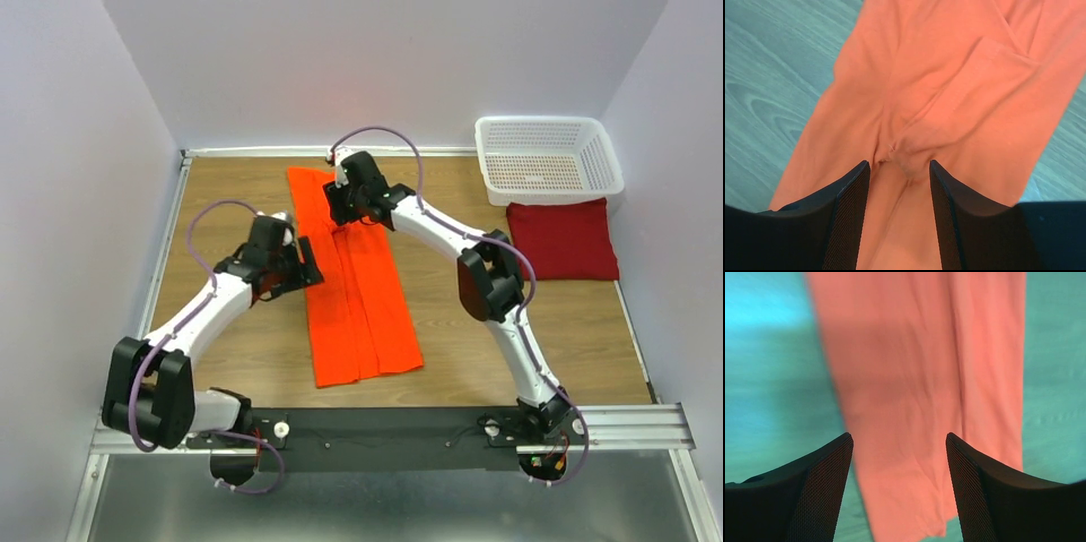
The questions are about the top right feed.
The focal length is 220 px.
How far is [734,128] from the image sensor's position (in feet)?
0.785

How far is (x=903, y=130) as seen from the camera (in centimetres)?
21.9

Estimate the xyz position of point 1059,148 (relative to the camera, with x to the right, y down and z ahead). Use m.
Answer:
(0.143, 0.011, 0.207)

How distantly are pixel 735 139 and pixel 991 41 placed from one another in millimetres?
285

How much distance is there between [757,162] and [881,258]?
0.544 feet

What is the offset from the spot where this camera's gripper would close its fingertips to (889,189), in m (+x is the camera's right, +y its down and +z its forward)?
(-0.012, 0.033, 0.070)

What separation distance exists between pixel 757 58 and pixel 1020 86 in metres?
0.274

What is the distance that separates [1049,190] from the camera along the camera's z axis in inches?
8.15

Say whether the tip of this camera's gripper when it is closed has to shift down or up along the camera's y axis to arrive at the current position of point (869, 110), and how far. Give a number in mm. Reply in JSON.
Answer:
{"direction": "up", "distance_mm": 45}

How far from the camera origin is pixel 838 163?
22.3 cm

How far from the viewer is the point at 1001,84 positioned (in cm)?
20.8

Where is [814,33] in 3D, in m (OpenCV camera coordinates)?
(-0.098, -0.110, 0.235)

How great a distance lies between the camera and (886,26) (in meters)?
0.222

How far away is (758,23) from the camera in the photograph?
0.782 ft

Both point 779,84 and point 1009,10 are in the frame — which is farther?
point 779,84

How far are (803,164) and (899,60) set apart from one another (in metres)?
0.143

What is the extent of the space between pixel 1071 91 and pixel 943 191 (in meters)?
0.190

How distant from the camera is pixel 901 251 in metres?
0.218

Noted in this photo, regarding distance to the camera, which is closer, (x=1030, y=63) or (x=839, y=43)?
(x=1030, y=63)

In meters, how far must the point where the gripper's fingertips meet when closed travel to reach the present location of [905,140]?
0.072

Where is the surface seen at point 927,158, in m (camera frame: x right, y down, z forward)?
(0.020, 0.021, 0.217)

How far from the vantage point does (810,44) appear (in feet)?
0.774

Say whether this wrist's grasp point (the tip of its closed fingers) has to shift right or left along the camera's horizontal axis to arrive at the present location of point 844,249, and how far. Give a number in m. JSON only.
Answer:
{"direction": "left", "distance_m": 0.021}

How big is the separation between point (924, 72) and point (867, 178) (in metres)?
0.125
